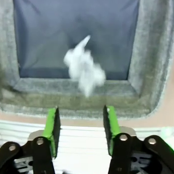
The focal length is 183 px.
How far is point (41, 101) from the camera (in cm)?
32.8
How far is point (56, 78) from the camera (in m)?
0.34
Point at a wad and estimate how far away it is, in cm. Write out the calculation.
Pixel: (84, 68)
Endpoints: (69, 74), (96, 62)
Size in the image = √((96 - 69)² + (74 - 62)²) = 30 px
Physical size ≈ 5.3 cm
Depth = focal length × physical size / size in the image = 183 × 5.3 / 30 = 32.3 cm
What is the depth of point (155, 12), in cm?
25.8
